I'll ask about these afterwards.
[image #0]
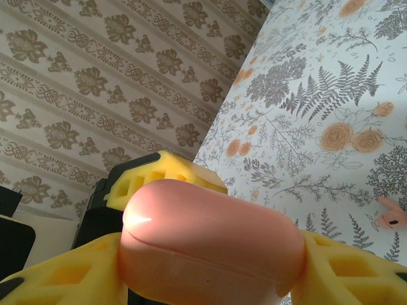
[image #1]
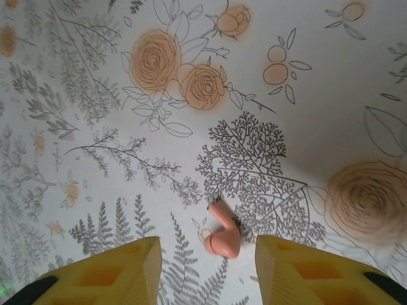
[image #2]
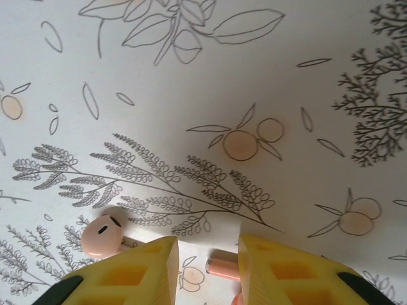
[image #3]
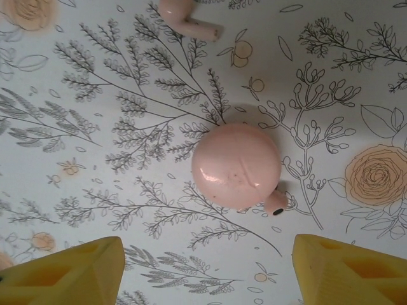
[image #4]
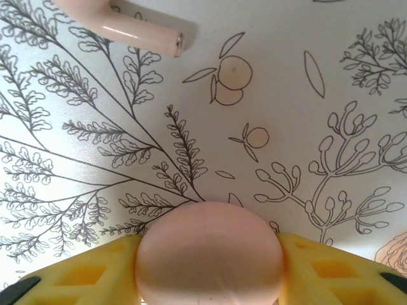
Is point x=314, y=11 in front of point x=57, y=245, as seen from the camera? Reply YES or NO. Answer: YES
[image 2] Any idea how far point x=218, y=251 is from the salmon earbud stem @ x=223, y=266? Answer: 0.6 cm
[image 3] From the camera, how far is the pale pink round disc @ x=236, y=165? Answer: 13.0 cm
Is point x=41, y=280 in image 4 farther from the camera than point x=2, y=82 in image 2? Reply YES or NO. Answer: NO
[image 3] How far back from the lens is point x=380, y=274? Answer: 6.8 cm
